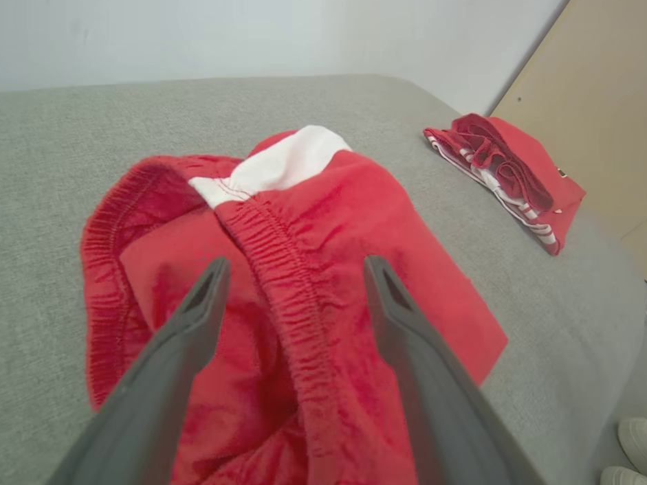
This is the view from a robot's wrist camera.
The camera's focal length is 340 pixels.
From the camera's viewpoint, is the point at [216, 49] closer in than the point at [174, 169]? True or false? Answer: False.
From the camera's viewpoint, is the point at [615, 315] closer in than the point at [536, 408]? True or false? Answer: False.
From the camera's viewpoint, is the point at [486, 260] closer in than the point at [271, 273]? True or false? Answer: False.
